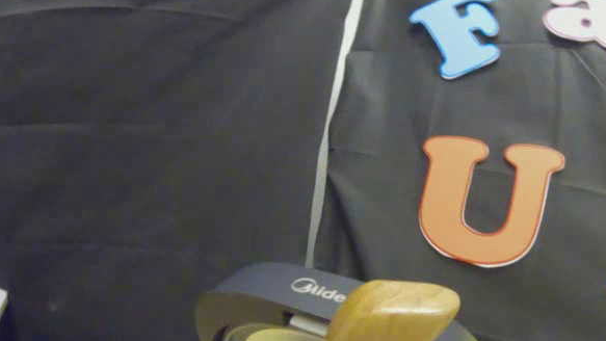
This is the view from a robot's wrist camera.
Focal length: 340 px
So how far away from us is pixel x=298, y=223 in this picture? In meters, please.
0.867 m.
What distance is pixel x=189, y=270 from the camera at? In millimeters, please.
855 mm.
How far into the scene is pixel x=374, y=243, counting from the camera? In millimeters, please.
754 mm.
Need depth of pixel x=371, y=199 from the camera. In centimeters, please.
78.9 cm.
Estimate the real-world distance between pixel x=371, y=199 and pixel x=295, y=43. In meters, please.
0.548 m.
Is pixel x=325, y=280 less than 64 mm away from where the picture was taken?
No.
